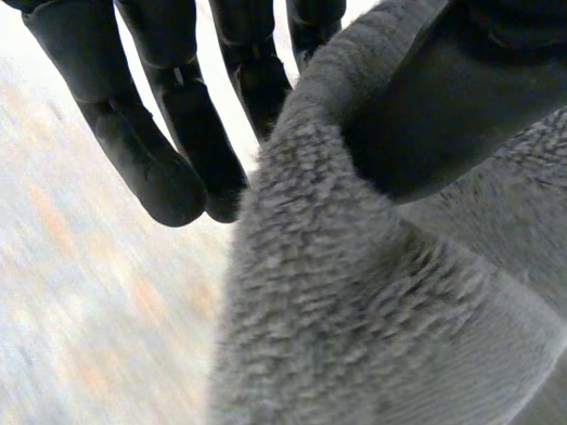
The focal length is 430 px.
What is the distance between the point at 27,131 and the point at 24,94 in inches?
2.37

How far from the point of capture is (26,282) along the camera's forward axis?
503 millimetres

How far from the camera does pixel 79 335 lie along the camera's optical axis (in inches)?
18.92

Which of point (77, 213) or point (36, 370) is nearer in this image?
point (36, 370)

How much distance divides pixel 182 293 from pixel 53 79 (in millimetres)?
362

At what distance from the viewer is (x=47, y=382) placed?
1.518ft

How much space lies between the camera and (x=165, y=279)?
0.506 meters

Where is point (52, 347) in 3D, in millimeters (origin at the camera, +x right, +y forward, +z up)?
(-258, 476, -151)

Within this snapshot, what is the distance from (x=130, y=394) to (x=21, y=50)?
19.90 inches

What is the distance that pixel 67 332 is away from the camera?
48.2 centimetres

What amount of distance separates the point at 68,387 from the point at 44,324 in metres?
0.077

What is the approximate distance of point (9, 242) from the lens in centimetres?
52.0

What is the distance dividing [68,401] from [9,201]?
259mm

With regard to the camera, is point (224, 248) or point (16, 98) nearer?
point (224, 248)

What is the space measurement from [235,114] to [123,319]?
0.307 metres

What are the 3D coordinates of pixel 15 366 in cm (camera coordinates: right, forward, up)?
(-29.4, 46.8, -17.0)

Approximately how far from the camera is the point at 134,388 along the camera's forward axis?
46.0 cm

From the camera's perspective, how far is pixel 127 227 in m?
0.529

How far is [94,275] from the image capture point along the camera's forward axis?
50.6cm

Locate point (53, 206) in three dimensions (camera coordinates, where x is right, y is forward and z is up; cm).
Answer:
(-28.6, 53.8, 0.7)

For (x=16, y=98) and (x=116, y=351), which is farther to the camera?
(x=16, y=98)
